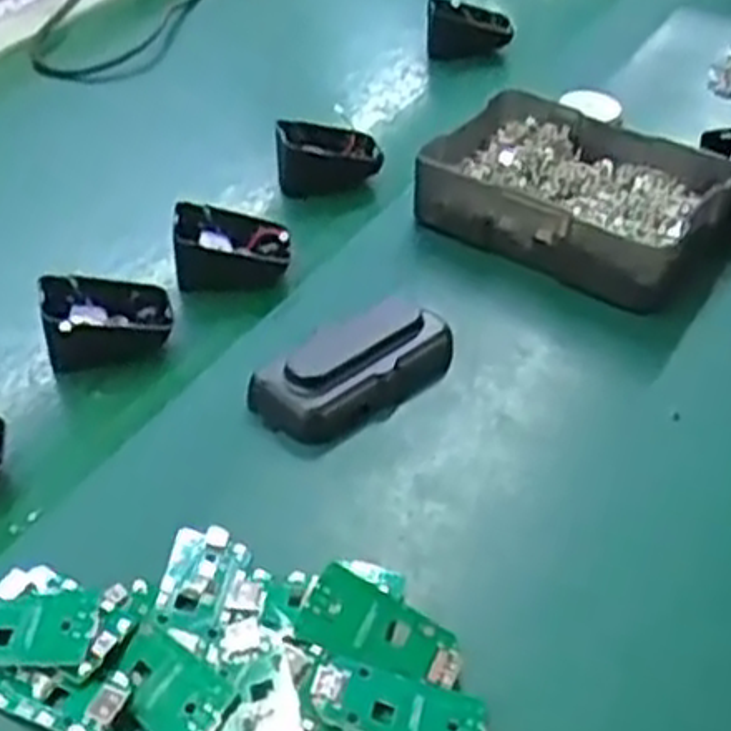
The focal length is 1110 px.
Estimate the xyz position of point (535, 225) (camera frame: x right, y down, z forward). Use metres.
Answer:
(0.096, -0.079, 0.626)

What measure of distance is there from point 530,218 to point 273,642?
303mm

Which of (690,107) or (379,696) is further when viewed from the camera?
(690,107)

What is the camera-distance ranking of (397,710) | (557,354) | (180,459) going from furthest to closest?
(557,354), (180,459), (397,710)

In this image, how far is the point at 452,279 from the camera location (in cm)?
64.7

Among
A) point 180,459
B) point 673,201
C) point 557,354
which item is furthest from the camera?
point 673,201

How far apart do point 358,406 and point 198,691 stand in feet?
0.55

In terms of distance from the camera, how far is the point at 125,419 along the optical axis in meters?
0.56

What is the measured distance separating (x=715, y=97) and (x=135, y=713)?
0.63m

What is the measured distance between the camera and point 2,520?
0.50 metres

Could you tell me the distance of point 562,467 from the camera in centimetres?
53.8

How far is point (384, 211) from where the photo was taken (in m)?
0.70

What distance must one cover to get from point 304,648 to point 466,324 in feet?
0.76

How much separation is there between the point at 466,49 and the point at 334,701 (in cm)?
60.7

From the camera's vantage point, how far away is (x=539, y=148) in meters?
0.70

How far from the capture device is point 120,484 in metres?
0.51

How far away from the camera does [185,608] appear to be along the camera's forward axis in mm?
448

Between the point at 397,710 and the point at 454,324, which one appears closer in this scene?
the point at 397,710

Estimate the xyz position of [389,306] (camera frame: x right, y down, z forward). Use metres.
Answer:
(0.013, -0.033, 0.616)

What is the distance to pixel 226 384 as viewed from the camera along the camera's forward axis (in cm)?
56.2

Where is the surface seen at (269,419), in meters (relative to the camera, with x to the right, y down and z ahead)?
(-0.046, 0.026, 0.537)

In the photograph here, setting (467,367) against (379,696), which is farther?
(467,367)

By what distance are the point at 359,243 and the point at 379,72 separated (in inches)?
9.53
